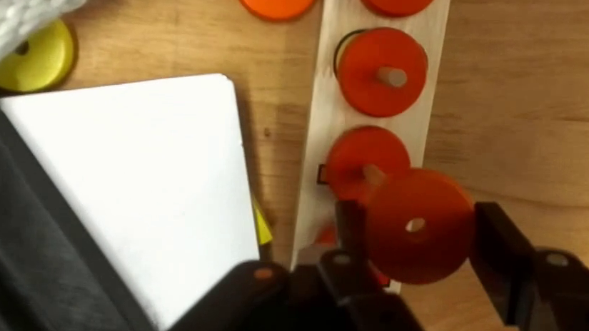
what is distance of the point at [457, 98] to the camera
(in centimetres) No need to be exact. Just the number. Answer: 24
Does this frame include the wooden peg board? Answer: Yes
